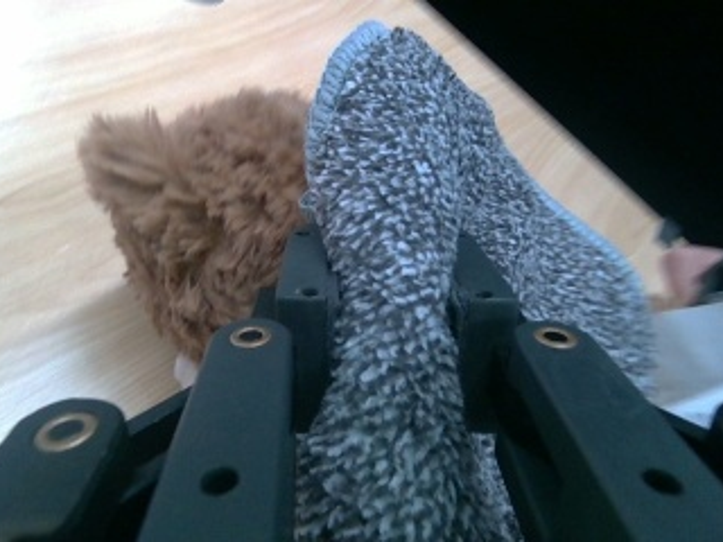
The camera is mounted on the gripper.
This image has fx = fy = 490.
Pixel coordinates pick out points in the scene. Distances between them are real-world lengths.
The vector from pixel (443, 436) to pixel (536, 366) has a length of 1.8 centimeters.
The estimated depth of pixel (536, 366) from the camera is 6.9 centimeters.
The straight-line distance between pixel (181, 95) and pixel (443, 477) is 31.7 centimeters.
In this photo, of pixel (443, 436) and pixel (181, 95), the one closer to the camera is pixel (443, 436).
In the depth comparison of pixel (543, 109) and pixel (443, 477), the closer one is pixel (443, 477).
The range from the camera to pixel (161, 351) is 22.8 centimeters.
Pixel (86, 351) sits 21.4 centimeters from the camera.
